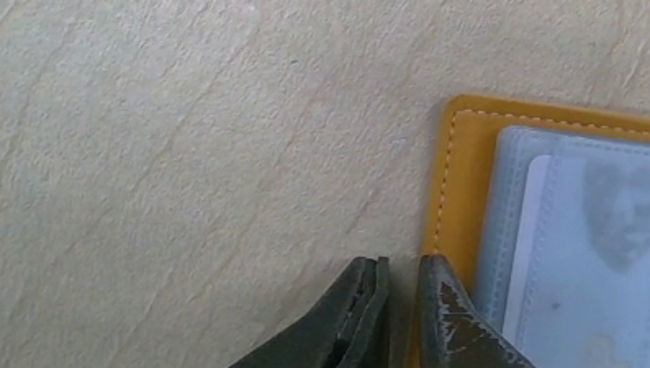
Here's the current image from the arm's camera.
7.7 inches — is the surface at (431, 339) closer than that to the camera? Yes
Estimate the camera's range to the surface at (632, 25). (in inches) Depth: 5.6 inches.
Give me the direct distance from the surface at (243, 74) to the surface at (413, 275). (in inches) Roughly 2.2 inches in a straight line.
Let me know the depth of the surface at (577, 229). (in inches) Roughly 5.4 inches from the viewpoint.
